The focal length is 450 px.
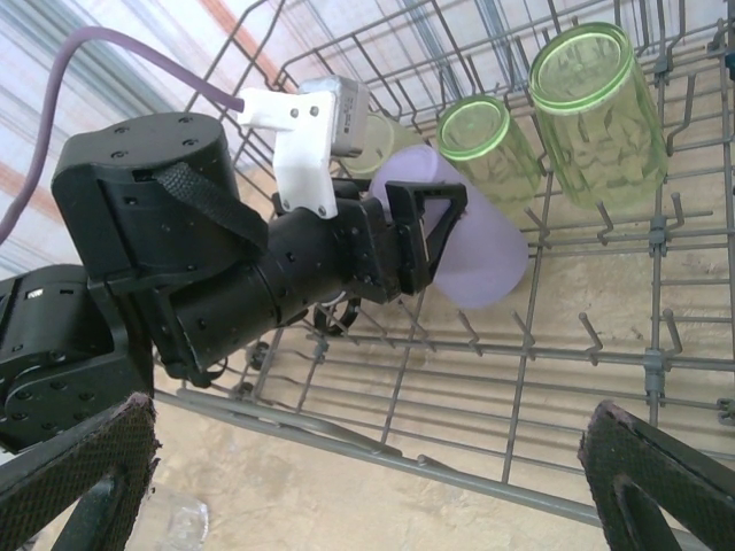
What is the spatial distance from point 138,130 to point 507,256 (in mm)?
277

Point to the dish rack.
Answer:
[379, 441]

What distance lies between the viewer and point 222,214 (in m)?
0.188

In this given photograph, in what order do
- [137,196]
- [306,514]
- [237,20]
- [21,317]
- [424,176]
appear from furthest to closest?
[237,20] → [306,514] → [424,176] → [21,317] → [137,196]

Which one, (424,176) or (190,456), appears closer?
(424,176)

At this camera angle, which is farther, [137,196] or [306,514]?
[306,514]

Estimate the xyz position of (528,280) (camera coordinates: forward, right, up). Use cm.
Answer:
(42.5, 15.4, -0.8)

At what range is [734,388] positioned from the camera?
298 mm

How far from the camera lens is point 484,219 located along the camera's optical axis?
0.340 m

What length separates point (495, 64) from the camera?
0.582 metres

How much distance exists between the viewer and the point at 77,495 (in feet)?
0.232

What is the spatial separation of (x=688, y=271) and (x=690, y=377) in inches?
3.39

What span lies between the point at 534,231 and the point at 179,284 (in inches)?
13.15

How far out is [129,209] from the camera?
6.99 inches

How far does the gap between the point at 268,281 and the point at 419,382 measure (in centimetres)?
24.2

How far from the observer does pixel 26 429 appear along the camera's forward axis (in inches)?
7.84

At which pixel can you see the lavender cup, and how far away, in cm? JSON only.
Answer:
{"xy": [471, 254], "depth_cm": 34.2}

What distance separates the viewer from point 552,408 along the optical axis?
35.6 centimetres

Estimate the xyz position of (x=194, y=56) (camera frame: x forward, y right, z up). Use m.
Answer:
(0.731, -0.277, 0.352)
